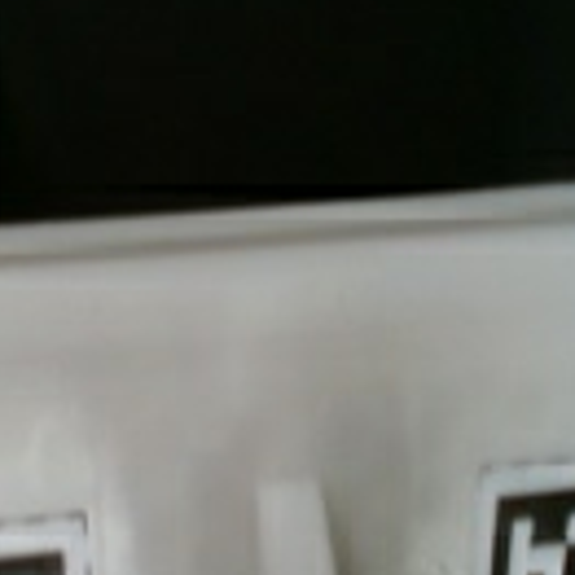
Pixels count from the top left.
Looking through the camera, the spot at pixel (533, 98) is about 13.8 centimetres away.
The 3D distance between the spot at pixel (414, 155) and the spot at pixel (533, 98) comes to 2.3 centimetres.
The spot at pixel (458, 120) sits 13.7 centimetres from the camera.
The camera sees the spot at pixel (133, 155) at a depth of 13.1 centimetres.
